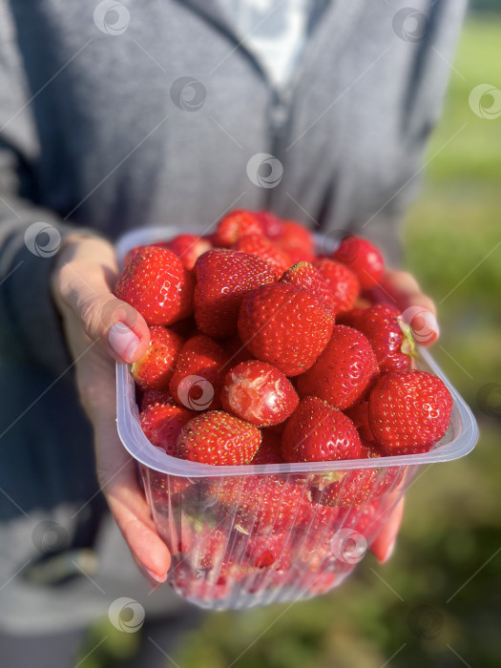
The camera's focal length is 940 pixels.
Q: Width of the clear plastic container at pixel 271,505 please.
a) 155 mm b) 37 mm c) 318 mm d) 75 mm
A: a
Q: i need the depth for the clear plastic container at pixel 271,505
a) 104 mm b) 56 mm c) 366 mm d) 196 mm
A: c
